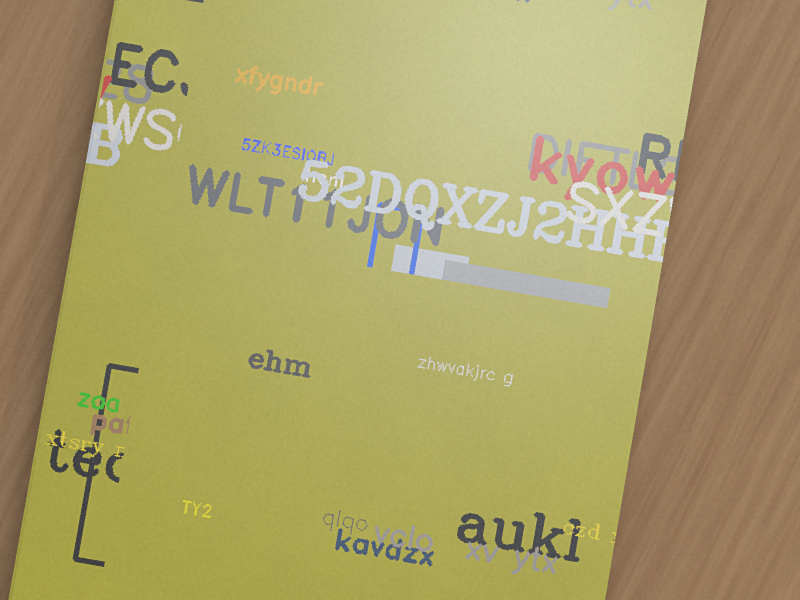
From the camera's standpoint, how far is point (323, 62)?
658mm

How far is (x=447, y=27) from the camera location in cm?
65.8

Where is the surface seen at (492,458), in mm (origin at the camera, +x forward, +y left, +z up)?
(655, -26, -44)

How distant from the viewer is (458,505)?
0.66 metres

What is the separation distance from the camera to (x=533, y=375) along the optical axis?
0.66 metres

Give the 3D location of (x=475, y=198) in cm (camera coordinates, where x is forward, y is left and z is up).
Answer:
(65.7, -2.1, 2.9)

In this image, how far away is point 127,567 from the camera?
654mm

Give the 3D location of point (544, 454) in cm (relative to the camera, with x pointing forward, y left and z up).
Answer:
(65.5, -4.0, -4.3)

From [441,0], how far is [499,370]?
105mm

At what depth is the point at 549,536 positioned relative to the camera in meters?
0.66

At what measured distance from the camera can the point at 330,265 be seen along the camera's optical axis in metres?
0.66

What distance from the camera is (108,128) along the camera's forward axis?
658 millimetres

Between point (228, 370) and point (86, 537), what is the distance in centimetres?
6.1

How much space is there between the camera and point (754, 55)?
67.9 centimetres

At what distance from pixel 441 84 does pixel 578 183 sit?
48 millimetres

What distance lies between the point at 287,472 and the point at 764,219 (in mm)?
156

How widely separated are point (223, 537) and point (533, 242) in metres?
0.12

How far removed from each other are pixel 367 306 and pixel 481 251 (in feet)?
0.12
